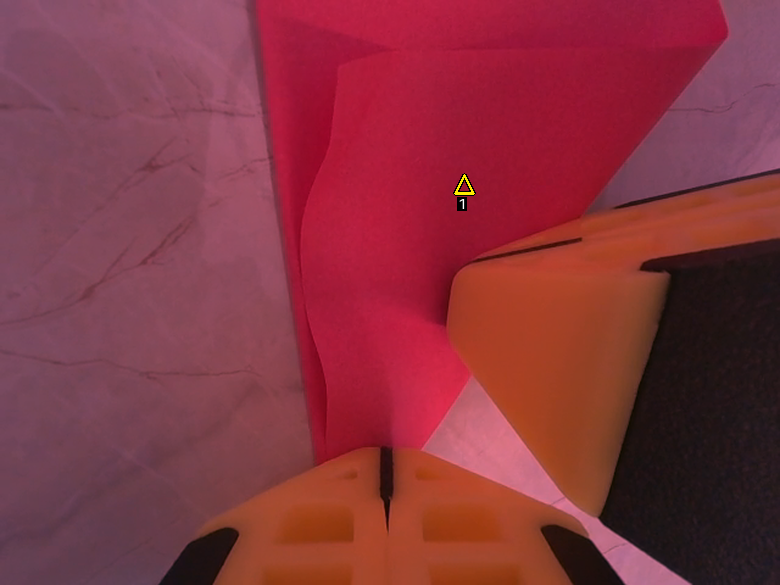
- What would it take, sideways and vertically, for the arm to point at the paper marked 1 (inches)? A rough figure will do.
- 1 inch right, 2 inches up.
